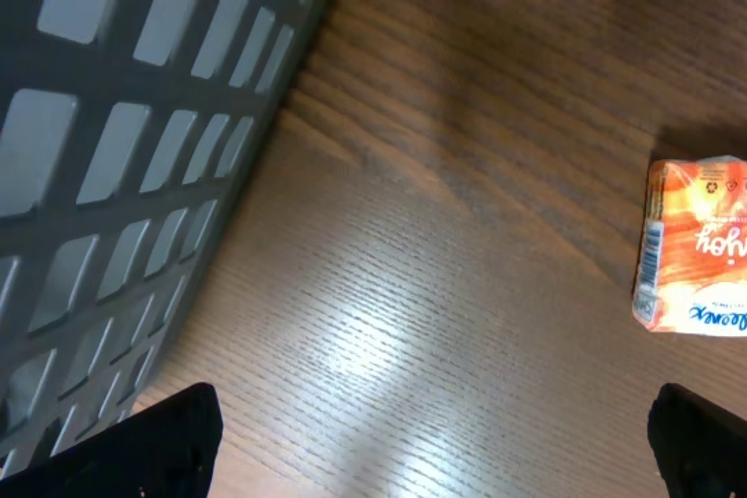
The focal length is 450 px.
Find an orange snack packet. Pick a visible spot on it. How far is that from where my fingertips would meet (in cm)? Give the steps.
Where the fingertips would meet: pixel (428, 409), depth ≈ 9.5 cm
Orange snack packet: pixel (721, 202), depth ≈ 18.3 cm
Forward = object depth − fingertip depth = 18.3 − 9.5 = 8.8 cm
Right of the fingertips ≈ 12.0 cm
Down from the fingertips ≈ -5.3 cm
Distance = √(forward² + right² + down²) = √(8.8² + 12.0² + (-5.3)²) = 15.8 cm
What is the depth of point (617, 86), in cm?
20.4
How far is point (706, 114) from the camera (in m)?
0.20
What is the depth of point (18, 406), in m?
0.12
